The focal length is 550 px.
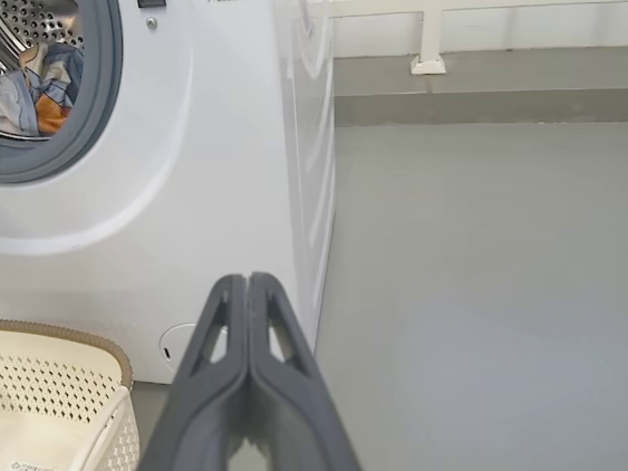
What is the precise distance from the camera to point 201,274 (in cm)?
50.1

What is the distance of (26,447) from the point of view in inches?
22.83

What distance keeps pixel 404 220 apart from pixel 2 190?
60.5 centimetres

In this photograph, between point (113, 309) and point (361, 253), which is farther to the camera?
point (361, 253)

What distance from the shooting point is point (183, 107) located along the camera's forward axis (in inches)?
16.31

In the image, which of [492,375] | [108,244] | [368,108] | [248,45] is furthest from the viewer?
[368,108]

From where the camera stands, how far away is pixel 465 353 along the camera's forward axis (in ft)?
2.226

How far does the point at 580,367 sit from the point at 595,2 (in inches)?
31.26

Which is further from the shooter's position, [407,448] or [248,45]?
[407,448]

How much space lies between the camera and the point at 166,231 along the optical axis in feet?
1.565

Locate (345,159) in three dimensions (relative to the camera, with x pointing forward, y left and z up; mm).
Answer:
(1088, -59, 151)

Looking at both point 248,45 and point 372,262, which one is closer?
point 248,45

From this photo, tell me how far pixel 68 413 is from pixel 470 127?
930 millimetres

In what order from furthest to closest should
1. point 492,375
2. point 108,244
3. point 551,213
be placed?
point 551,213
point 492,375
point 108,244

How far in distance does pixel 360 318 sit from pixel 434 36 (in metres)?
0.701

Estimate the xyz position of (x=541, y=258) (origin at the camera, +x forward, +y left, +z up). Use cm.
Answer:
(81.9, -30.9, -2.9)

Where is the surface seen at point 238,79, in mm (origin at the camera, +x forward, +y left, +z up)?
(384, 54, 111)

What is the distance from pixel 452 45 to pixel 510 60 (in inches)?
4.99

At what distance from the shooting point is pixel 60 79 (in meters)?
0.539

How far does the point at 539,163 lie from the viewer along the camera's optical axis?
1.036m

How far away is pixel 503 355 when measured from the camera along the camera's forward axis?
2.215 feet

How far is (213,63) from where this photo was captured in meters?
0.378

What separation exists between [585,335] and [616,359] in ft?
0.137
